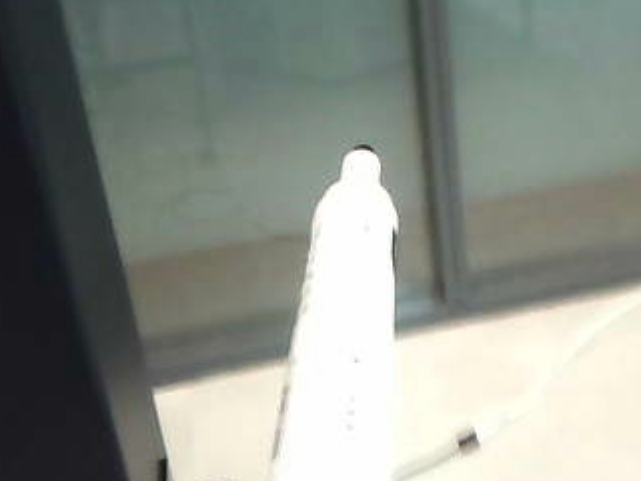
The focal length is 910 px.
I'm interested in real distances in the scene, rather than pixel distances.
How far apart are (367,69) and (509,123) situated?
28.7 centimetres

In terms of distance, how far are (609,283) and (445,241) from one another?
36.6cm

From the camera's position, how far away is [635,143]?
1.690m

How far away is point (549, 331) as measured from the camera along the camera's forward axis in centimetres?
171.5

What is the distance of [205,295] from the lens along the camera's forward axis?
1.694m

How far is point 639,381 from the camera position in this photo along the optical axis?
155.8 centimetres

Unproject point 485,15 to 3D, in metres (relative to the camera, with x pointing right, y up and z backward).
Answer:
(0.283, 0.386, -1.538)

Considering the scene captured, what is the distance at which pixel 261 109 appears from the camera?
5.125ft

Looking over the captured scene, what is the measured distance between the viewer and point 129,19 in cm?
146.9

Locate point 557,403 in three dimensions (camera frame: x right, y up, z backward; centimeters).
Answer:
(40.7, -28.0, -153.8)

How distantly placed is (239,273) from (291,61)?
405 mm

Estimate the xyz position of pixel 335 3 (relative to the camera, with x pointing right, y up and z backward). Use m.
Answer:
(0.025, 0.391, -1.499)

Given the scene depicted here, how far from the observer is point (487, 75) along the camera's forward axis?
1.586 metres

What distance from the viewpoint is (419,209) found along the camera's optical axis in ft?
5.530

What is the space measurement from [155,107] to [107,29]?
14.4 cm

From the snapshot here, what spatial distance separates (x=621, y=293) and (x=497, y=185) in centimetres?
36.8

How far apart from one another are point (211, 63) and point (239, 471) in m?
0.655

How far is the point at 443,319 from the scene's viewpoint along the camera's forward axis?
1.754 meters
